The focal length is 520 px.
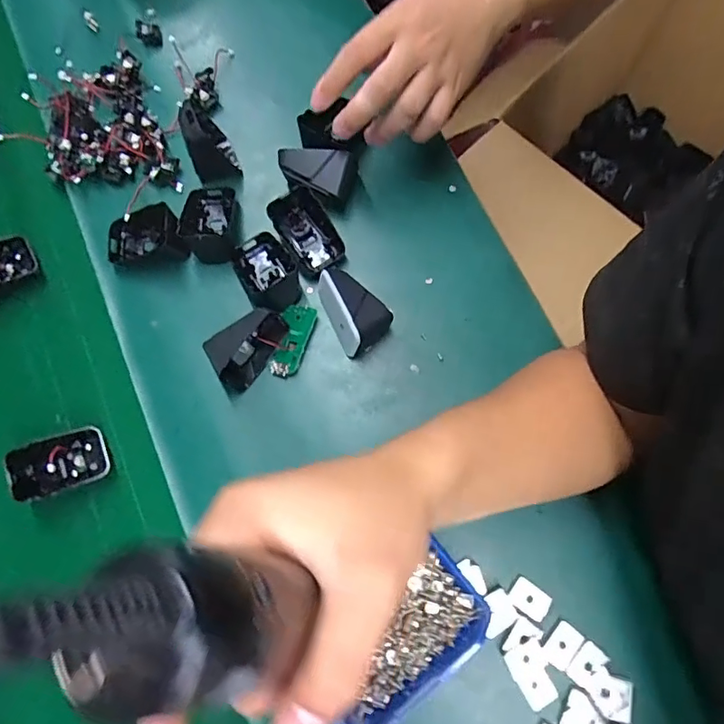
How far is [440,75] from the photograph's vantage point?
0.403m

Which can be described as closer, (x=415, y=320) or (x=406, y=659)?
(x=406, y=659)

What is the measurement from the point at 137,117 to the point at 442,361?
355mm

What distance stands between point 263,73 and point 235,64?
30mm

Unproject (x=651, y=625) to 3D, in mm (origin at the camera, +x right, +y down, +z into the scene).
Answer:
(211, 192, 380)

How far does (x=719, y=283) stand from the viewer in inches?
8.27

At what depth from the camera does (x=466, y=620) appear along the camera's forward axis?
355 mm

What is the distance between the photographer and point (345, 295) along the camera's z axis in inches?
16.44

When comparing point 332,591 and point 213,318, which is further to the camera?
point 213,318

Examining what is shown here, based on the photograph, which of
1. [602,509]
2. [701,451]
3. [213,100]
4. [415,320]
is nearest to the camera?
[701,451]

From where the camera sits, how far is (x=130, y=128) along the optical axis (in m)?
0.477

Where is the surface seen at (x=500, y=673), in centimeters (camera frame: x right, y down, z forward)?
(10.0, 22.5, 37.5)

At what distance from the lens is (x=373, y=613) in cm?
17.4

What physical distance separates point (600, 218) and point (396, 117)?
337 mm

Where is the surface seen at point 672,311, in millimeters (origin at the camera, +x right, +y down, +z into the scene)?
(144, -23, 241)

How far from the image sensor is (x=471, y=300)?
460mm

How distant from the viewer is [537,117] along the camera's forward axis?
3.470 ft

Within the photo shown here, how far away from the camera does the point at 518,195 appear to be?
0.628m

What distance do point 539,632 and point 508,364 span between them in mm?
206

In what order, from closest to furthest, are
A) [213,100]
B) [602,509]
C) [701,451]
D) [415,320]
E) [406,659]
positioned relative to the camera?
[701,451]
[406,659]
[602,509]
[415,320]
[213,100]

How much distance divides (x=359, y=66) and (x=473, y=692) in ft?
1.554

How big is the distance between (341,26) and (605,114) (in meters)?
0.708

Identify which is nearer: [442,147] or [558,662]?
[558,662]
